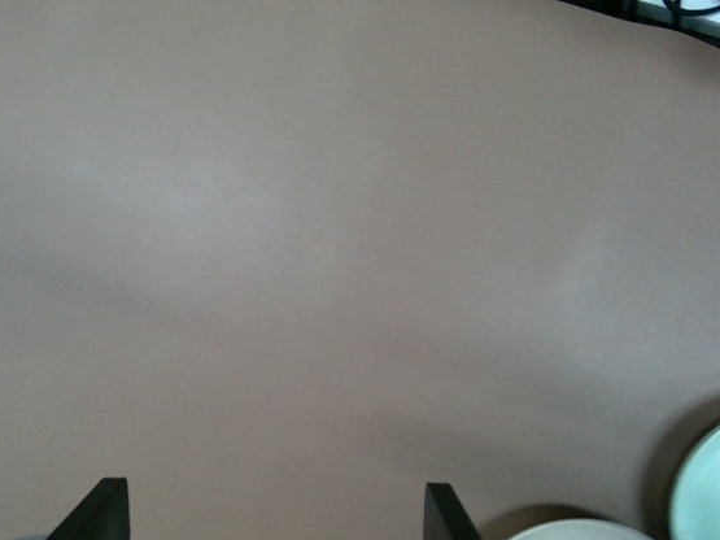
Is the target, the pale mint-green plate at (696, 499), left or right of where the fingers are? right
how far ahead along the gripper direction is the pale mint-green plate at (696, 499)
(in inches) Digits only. 9.9
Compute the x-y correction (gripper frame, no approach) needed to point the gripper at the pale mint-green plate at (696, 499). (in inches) 13.4 to the right; 4.5 down
